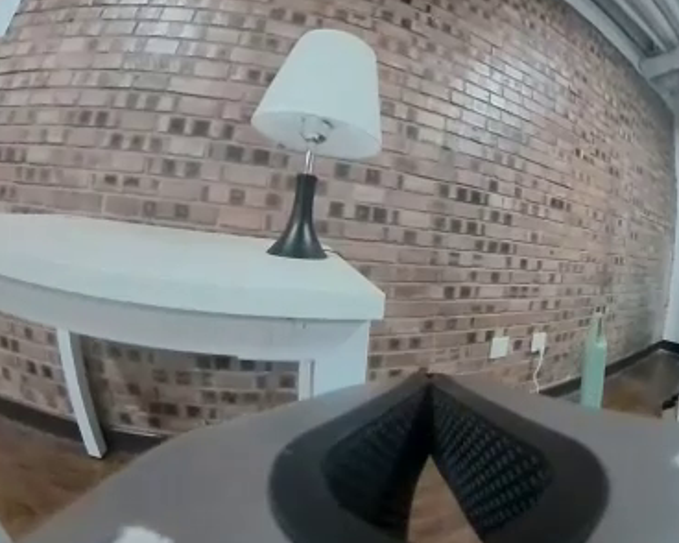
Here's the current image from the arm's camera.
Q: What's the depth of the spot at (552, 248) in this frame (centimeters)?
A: about 102.5cm
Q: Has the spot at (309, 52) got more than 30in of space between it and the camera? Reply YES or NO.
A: NO
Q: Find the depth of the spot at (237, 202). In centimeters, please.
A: about 80.9cm
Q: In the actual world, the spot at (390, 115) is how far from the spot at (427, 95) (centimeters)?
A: about 17.3cm
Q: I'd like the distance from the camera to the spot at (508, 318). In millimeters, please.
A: about 1029mm
